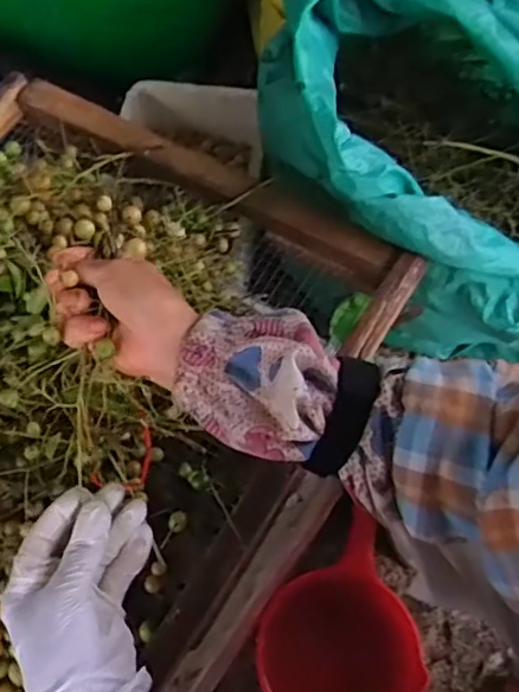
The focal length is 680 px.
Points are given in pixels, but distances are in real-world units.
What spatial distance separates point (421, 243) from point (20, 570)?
399mm

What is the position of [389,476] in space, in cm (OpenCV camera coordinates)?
(7.3, 7.5, 39.1)

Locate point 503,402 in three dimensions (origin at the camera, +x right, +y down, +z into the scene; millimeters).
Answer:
(132, 31, 379)

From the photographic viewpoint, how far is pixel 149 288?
1.392 feet

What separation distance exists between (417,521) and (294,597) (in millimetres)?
346

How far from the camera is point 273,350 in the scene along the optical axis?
381 mm

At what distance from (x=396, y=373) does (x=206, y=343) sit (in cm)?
11.2

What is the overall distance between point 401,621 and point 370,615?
0.103 ft

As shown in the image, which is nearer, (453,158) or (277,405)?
(277,405)

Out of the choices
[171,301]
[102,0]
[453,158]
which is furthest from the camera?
[102,0]

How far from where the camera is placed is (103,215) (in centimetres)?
56.4

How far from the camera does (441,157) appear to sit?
0.720m

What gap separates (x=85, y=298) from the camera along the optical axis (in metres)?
0.438

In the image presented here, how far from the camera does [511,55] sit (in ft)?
2.017

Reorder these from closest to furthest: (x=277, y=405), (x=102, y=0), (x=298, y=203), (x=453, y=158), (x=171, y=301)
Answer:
(x=277, y=405), (x=171, y=301), (x=298, y=203), (x=453, y=158), (x=102, y=0)

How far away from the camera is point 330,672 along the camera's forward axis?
0.680 metres

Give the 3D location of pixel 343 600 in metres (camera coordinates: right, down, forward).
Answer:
(0.083, 0.257, 0.688)

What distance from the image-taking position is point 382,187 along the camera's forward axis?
0.552 metres

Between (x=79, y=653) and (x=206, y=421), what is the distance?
0.474 ft

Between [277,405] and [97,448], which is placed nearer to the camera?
[277,405]

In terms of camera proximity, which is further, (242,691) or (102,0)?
(102,0)

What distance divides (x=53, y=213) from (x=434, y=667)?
61.8cm

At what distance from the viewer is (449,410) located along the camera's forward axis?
380 mm
